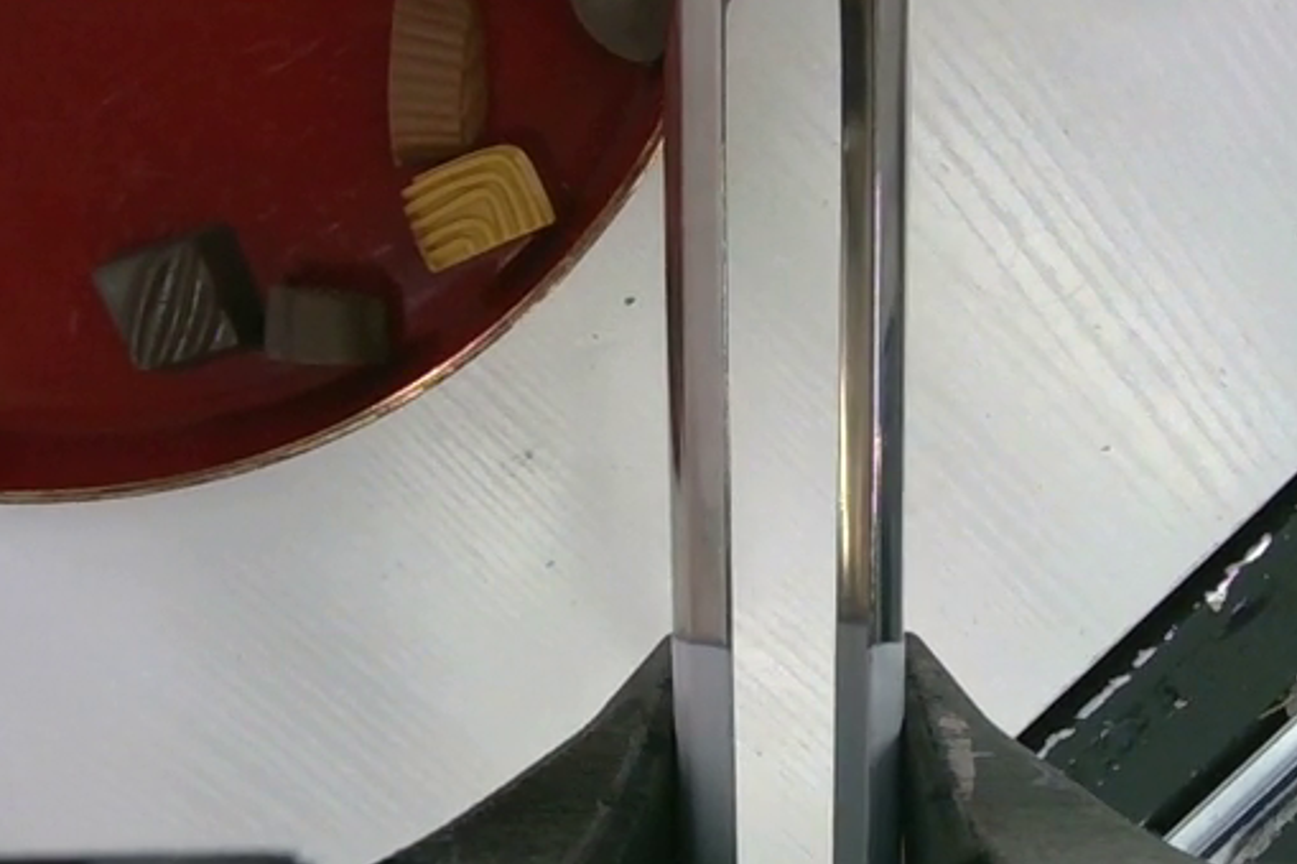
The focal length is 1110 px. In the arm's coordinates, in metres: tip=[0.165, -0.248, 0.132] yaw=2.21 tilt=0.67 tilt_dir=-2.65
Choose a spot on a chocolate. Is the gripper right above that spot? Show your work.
Chocolate: at (179, 289)
Going straight down, the gripper lands at: (740, 484)
Error right in the image ~ -0.115 m
Error up in the image ~ 0.048 m
Image right, in the arm's axes = (cos(yaw), sin(yaw)) = (cos(2.21), sin(2.21)) = (-0.597, 0.803)
Image up, in the arm's axes = (-sin(yaw), cos(yaw)) = (-0.803, -0.597)
Move = error right * image right + error up * image up = -0.115 * (-0.597, 0.803) + 0.048 * (-0.803, -0.597) = (0.030, -0.121) m
New position = tip + move = (0.165, -0.248) + (0.030, -0.121) = (0.195, -0.369) m
Distance to move = sqrt(0.030**2 + (-0.121)**2) = 0.125 m
Lined up (within 0.02 m)? 0.125 >= 0.02, so no
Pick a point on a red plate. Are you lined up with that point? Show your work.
Red plate: at (72, 77)
Going straight down, the gripper lands at: (740, 484)
Error right in the image ~ -0.136 m
Error up in the image ~ 0.091 m
Image right, in the arm's axes = (cos(yaw), sin(yaw)) = (cos(2.21), sin(2.21)) = (-0.597, 0.803)
Image up, in the arm's axes = (-sin(yaw), cos(yaw)) = (-0.803, -0.597)
Move = error right * image right + error up * image up = -0.136 * (-0.597, 0.803) + 0.091 * (-0.803, -0.597) = (0.008, -0.164) m
New position = tip + move = (0.165, -0.248) + (0.008, -0.164) = (0.173, -0.412) m
Distance to move = sqrt(0.008**2 + (-0.164)**2) = 0.164 m
Lined up (within 0.02 m)? 0.164 >= 0.02, so no
